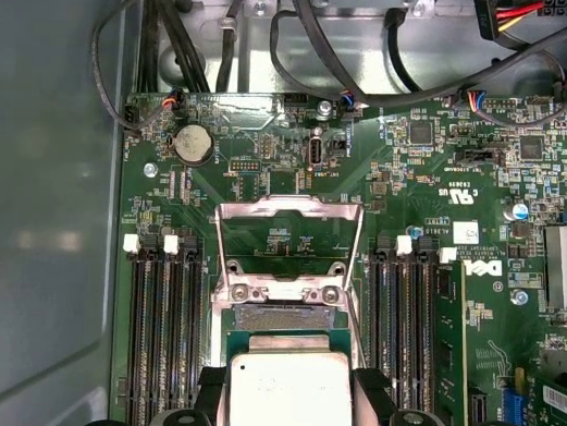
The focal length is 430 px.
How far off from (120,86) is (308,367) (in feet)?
0.575

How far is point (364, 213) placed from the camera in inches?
9.02

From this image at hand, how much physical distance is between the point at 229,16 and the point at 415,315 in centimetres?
19.7

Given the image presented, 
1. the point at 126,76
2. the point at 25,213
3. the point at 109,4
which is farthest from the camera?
the point at 126,76

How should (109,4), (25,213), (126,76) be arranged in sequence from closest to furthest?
(25,213)
(109,4)
(126,76)

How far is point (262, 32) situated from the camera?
0.253 metres

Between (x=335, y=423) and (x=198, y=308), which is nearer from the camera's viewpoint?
(x=335, y=423)

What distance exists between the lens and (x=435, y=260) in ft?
0.730

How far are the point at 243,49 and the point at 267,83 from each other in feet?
0.086

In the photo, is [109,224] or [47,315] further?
[109,224]

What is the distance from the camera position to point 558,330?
0.747ft

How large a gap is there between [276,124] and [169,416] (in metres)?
0.164

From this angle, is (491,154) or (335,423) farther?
(491,154)

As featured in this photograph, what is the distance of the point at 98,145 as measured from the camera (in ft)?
0.674

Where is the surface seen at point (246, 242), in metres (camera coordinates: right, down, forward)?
(-0.020, 0.016, 0.229)

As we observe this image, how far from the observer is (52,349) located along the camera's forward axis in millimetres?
168

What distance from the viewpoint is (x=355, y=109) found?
0.235m

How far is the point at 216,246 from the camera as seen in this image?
0.750ft

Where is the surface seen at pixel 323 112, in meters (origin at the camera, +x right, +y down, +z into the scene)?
(0.022, -0.054, 0.234)

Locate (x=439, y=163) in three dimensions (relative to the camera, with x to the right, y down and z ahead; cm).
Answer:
(8.3, -2.6, 23.4)

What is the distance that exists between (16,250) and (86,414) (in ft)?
0.346

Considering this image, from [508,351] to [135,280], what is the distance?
0.641ft

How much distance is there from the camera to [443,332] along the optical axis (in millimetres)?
213
